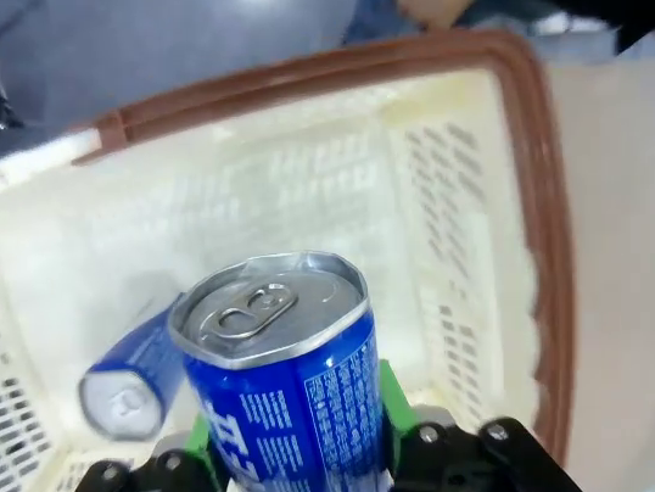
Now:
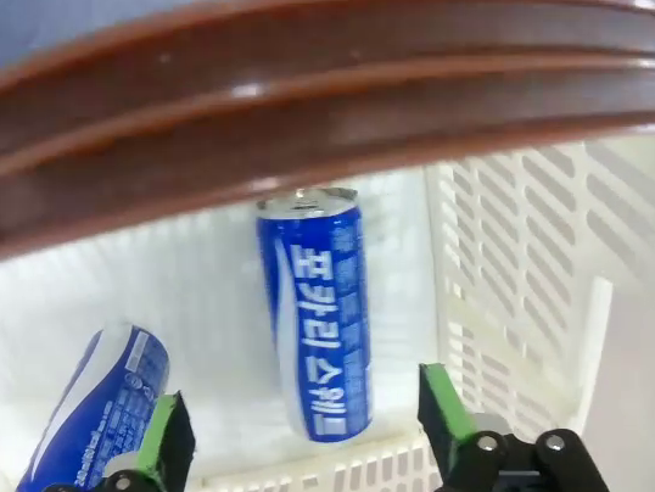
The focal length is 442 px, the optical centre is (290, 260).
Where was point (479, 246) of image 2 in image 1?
[428, 222]
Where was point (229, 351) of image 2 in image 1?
hidden
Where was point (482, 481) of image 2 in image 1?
on the gripper
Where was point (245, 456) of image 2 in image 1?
hidden
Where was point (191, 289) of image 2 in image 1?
[221, 264]
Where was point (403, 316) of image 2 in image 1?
[384, 287]
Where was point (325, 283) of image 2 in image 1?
moved
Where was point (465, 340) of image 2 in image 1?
[431, 302]
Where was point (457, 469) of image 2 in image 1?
on the gripper
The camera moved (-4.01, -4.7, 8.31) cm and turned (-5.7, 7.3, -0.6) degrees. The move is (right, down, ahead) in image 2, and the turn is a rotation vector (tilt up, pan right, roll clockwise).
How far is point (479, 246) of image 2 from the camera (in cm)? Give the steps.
In image 1: (428, 222)
Lens distortion: too large to triangulate
Estimated depth: about 21.4 cm
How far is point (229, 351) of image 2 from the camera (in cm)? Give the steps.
In image 1: hidden, so can't triangulate
Estimated depth: about 26.1 cm
